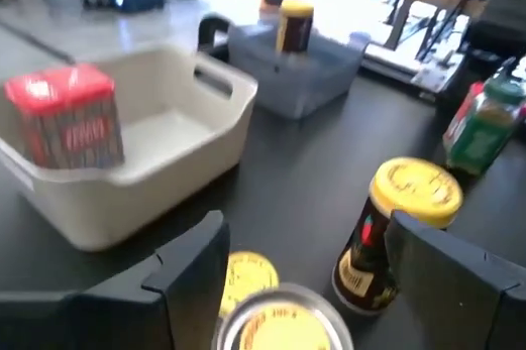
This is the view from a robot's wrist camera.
- Hey, can you tell whether the gripper is left or right of the white tray at <185, 119> in this picture?
- Right.
- Is the red square-topped box at <62, 97> situated to the left of the gripper? Reply YES or NO.
- YES.
- The red square-topped box at <62, 97> is staying where it is; to get the white tray at <185, 119> there, must it go farther from the camera or closer to it?
- Closer.
